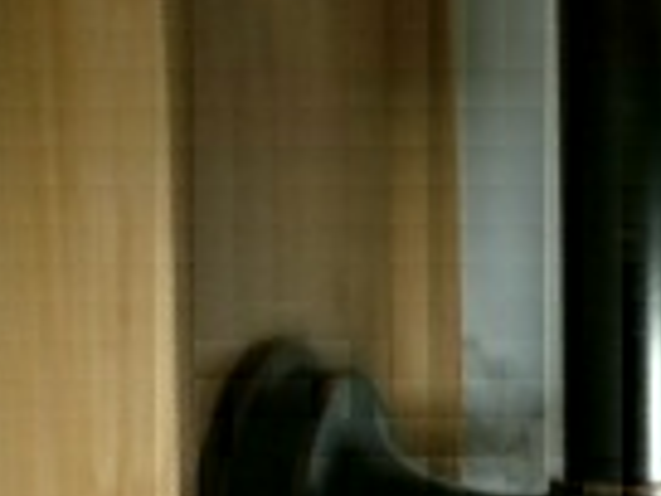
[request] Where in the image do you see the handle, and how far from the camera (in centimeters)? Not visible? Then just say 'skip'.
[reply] column 648, row 245, 16.9 cm
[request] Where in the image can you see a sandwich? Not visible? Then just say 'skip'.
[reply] skip
